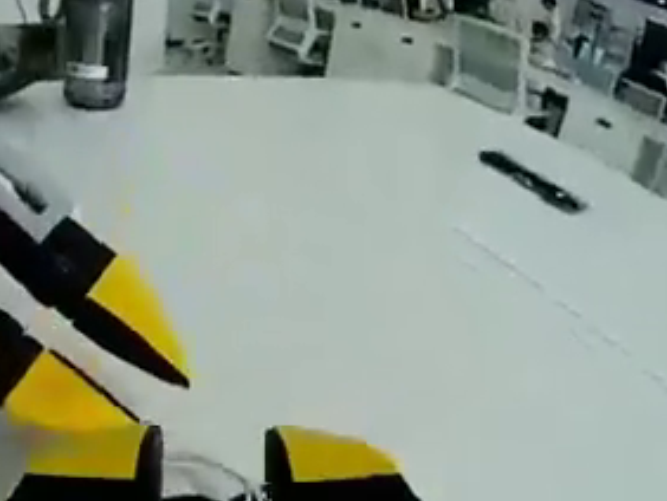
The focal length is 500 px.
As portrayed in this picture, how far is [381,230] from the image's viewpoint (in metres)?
0.38

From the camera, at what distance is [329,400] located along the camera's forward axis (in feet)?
0.72

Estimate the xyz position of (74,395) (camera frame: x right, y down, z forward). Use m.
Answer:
(-0.078, 0.047, 0.135)

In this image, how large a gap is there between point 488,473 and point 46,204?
21.6 centimetres

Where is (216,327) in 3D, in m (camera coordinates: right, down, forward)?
(-0.057, 0.038, 0.240)

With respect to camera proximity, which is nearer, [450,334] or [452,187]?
[450,334]

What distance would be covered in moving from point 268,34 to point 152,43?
158.1cm

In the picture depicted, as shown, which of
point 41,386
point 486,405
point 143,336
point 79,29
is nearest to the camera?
point 41,386

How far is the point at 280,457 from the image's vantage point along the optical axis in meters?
0.11

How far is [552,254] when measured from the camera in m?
0.43

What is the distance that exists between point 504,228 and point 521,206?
0.08 metres

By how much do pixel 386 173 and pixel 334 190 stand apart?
0.282 feet

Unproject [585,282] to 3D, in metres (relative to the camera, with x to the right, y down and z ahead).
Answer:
(0.222, 0.030, 0.397)

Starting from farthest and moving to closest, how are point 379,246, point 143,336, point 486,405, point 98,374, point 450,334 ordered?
point 379,246 > point 450,334 > point 486,405 > point 98,374 > point 143,336

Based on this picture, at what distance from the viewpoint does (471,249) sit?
15.37 inches

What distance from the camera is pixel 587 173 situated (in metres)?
0.74

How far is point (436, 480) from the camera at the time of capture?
7.69 inches

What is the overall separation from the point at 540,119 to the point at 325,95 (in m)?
1.94

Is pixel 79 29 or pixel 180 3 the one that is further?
pixel 180 3

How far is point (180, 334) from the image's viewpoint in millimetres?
229

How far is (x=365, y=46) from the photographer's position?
2.73 m

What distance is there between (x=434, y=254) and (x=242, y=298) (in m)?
0.16

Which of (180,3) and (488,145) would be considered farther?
(180,3)
